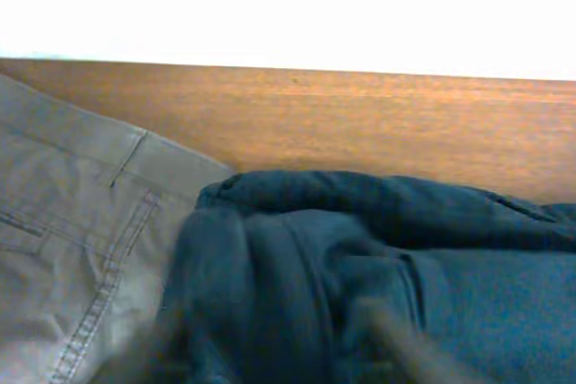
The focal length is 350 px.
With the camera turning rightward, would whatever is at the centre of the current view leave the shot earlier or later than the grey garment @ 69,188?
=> Later.
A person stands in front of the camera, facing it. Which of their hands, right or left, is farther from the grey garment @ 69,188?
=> Left.
